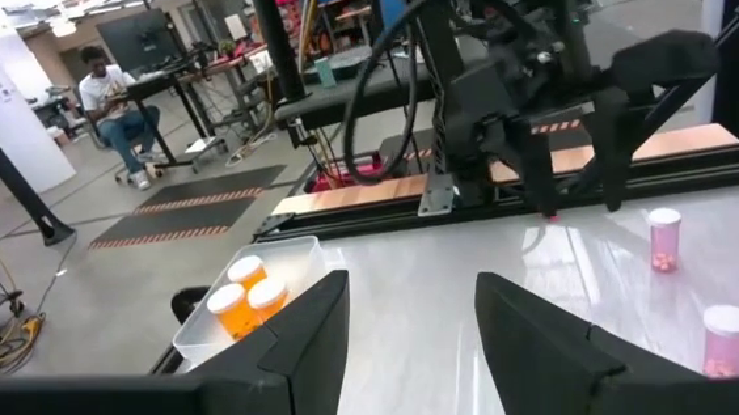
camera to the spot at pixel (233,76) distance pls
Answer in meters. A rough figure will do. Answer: 4.54 m
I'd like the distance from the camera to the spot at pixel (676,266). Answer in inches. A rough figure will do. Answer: 16 in
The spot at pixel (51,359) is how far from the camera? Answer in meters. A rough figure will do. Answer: 2.20 m
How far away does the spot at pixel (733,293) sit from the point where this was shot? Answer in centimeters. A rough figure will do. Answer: 37 cm
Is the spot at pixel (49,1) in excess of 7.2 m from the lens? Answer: no
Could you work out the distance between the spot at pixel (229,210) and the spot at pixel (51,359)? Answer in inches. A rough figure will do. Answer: 54 in
